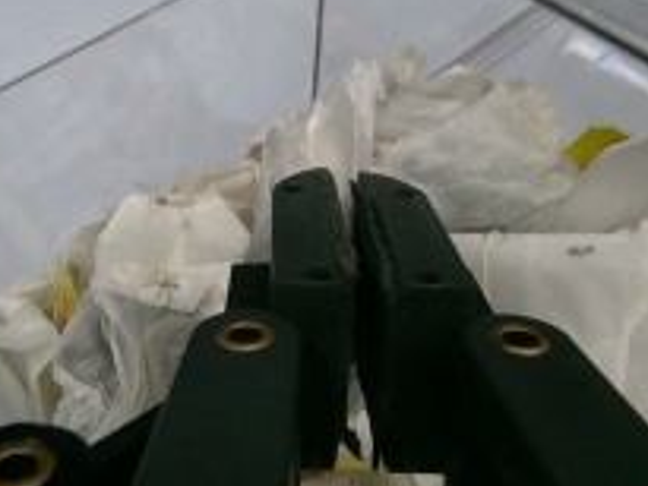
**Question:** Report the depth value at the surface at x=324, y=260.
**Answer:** 8.4 cm, roughly.

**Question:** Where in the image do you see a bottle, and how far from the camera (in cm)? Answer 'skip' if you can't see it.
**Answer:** skip

